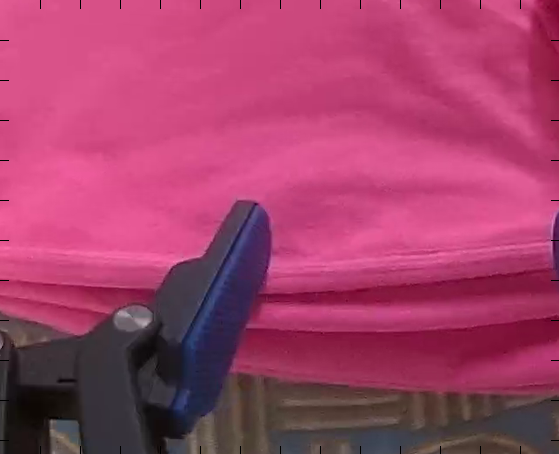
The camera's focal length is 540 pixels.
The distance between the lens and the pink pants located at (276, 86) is 15.0 cm.
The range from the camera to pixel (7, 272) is 13.5 cm.
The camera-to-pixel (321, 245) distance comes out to 13.8 cm.
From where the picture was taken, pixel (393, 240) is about 13.6 cm away.
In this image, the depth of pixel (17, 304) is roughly 14.3 cm.
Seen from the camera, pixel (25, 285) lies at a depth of 13.9 cm.
